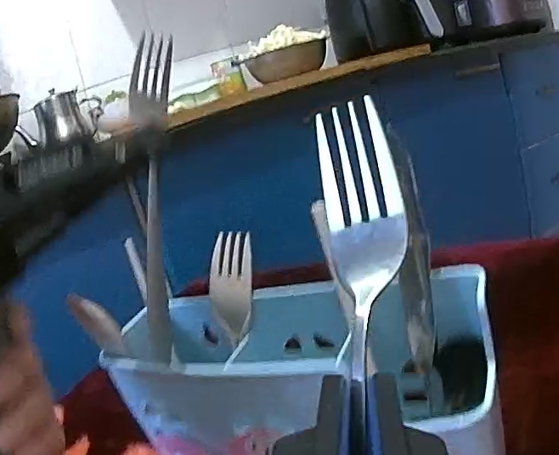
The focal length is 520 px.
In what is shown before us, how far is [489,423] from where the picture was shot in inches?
7.42

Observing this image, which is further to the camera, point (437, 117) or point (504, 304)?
point (437, 117)

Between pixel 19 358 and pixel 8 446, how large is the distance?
0.106ft

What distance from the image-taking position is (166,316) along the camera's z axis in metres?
0.292

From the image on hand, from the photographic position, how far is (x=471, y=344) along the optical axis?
22.2 centimetres

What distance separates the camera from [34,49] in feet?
3.530

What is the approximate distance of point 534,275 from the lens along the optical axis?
40.1 centimetres

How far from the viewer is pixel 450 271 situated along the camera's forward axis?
0.732 feet

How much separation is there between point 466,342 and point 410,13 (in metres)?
1.084

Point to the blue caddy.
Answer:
[307,395]

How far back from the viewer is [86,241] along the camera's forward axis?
0.706 metres

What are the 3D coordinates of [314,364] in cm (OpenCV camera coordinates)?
(1.3, 5.2, 19.2)

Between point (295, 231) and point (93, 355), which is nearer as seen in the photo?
point (93, 355)

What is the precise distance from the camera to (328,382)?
117 millimetres

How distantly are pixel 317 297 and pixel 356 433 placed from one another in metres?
0.144

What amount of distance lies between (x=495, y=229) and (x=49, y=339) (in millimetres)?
943

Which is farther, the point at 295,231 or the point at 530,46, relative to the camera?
the point at 530,46

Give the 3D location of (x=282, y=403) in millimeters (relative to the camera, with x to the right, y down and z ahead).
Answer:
(0, 71, 204)
